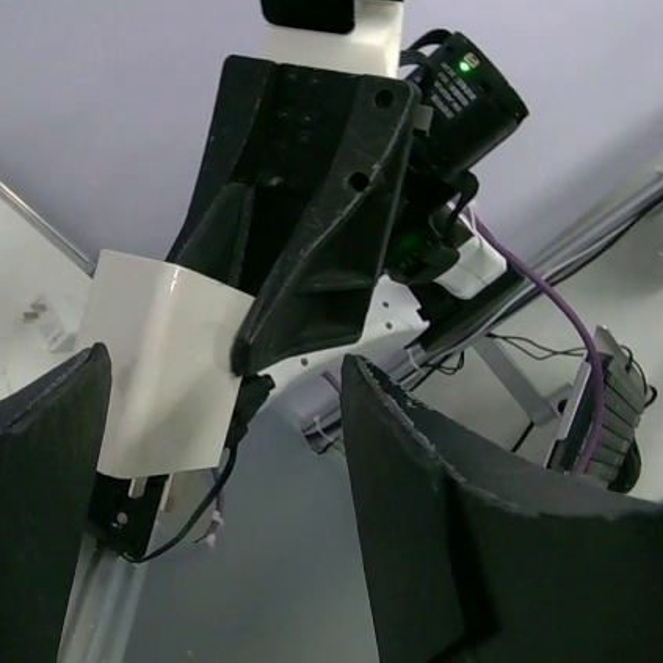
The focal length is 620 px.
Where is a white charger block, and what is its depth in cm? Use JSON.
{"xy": [168, 322], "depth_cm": 15.6}
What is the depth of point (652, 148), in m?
0.70
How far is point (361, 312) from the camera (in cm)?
24.2
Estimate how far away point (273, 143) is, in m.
0.25
